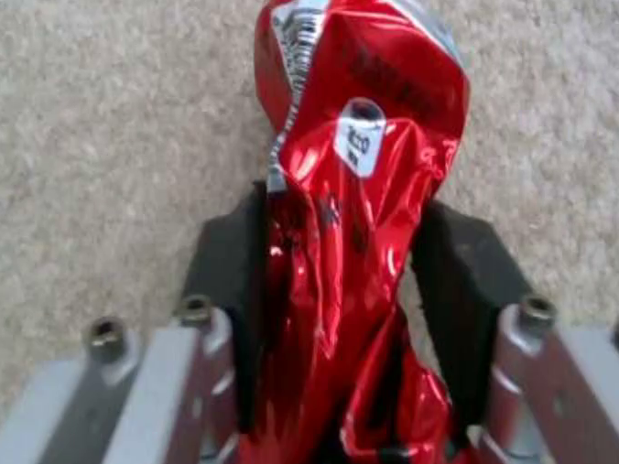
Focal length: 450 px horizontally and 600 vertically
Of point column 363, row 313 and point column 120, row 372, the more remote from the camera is point column 363, row 313.
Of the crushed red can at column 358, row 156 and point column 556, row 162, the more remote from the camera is point column 556, row 162.
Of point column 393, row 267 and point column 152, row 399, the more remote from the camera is point column 393, row 267.
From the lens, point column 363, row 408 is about 97 millimeters away.
